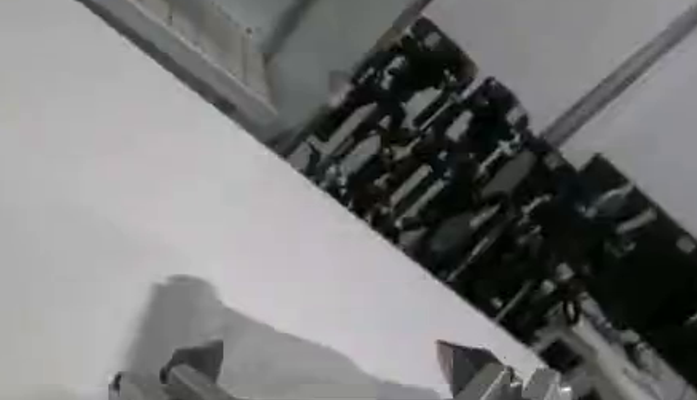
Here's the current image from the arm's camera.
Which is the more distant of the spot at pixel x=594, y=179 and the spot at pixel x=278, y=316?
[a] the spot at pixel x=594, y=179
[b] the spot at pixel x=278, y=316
a
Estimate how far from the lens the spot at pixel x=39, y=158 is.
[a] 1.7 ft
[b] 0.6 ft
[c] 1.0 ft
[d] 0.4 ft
c
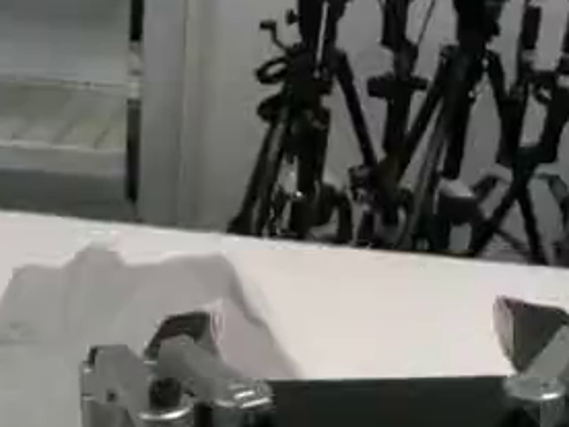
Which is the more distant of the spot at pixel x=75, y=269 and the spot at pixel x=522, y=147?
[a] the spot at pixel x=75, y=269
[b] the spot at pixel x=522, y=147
b
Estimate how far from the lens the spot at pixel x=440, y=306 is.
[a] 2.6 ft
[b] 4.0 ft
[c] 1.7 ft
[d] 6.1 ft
c
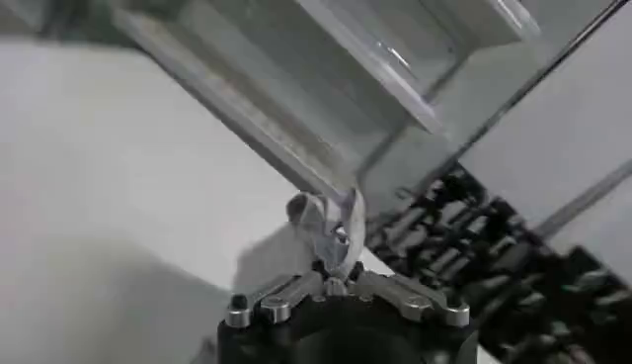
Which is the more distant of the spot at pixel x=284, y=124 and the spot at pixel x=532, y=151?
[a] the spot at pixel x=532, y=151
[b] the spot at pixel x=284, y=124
a
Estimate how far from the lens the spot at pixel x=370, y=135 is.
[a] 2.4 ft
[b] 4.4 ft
b
